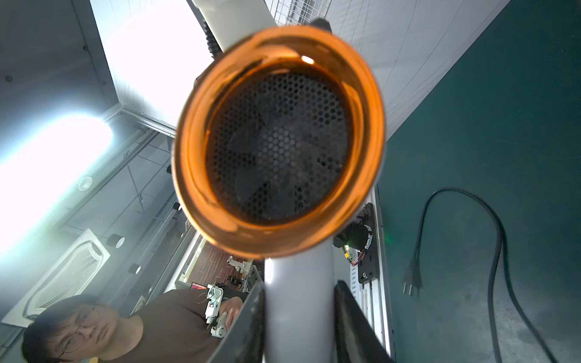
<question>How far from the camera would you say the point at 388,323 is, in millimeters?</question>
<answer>387</answer>
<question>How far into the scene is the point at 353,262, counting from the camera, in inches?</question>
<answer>21.6</answer>
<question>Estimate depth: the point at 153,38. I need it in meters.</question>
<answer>0.577</answer>
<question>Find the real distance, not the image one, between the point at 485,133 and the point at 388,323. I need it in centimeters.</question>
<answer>36.0</answer>
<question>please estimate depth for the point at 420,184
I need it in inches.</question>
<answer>17.4</answer>
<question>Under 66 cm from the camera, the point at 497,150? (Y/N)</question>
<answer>Y</answer>
